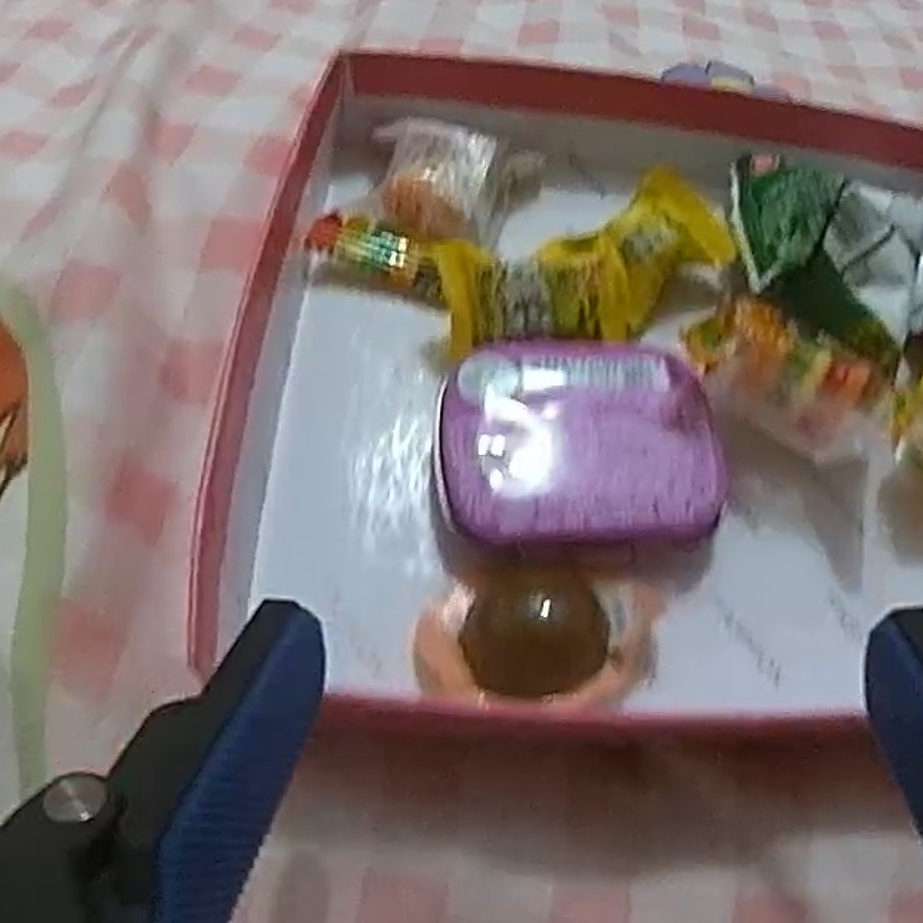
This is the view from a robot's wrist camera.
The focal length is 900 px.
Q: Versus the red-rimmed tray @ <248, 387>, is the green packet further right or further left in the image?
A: Right
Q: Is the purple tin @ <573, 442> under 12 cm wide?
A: Yes
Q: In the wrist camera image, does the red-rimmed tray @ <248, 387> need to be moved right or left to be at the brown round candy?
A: Right
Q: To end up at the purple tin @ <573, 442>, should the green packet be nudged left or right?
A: Left
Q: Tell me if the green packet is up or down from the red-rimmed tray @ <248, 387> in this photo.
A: Up
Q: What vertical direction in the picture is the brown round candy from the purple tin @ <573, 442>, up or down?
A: Down
